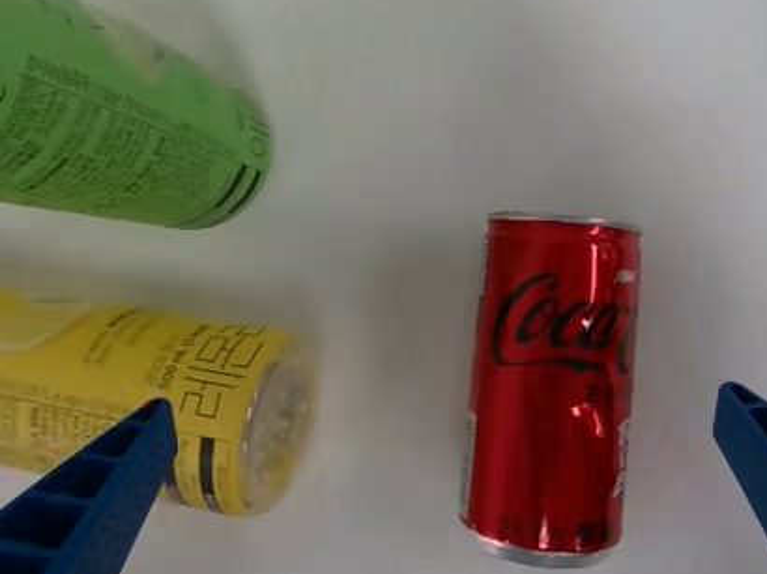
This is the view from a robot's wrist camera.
the red can at x=556, y=324 grip opening (mm)	49
length estimate for the red can at x=556, y=324 (mm)	101
the red can at x=556, y=324 vs the green-labelled bottle at x=85, y=109 closest	green-labelled bottle
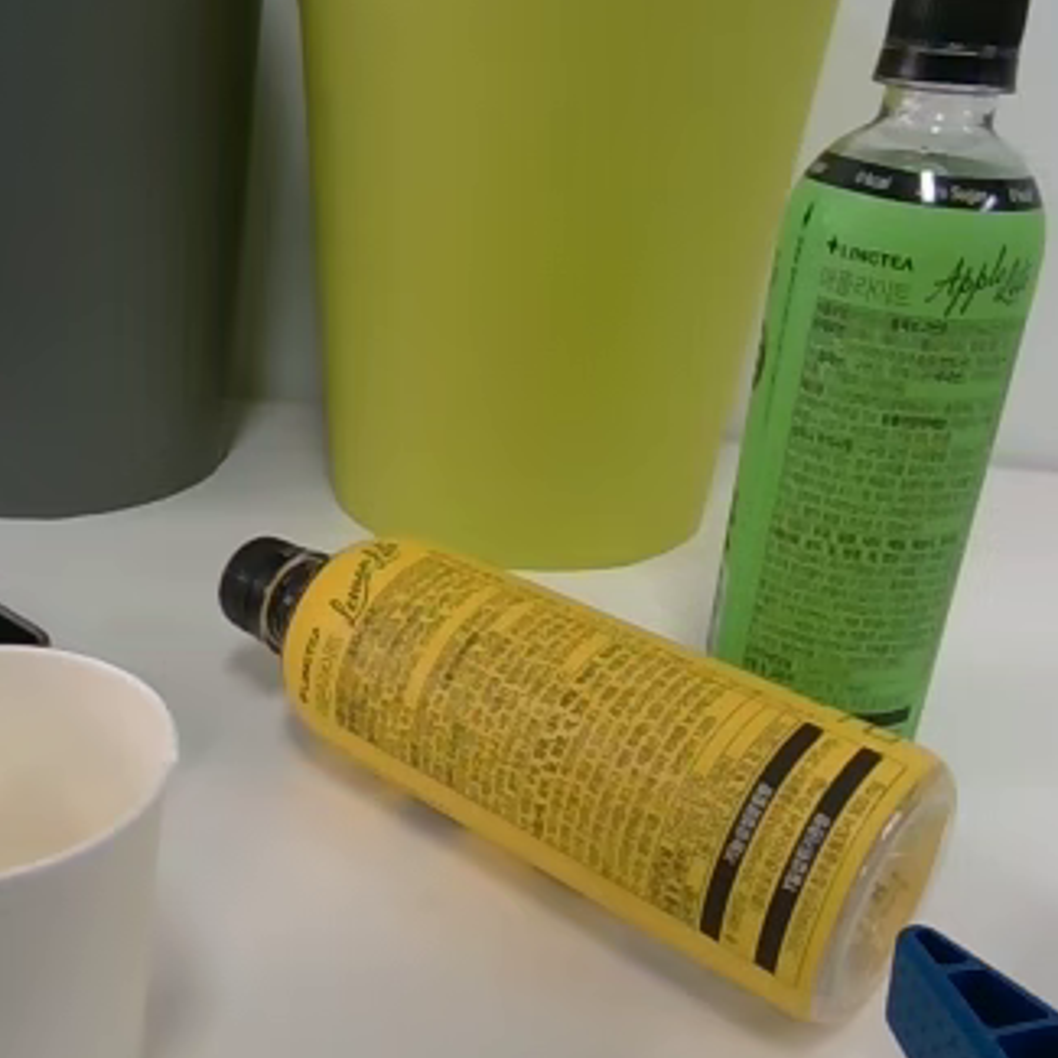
the yellow bottle at x=799, y=854 grip opening (mm)	60
the green-labelled bottle at x=900, y=291 vs the yellow bottle at x=799, y=854 closest	yellow bottle
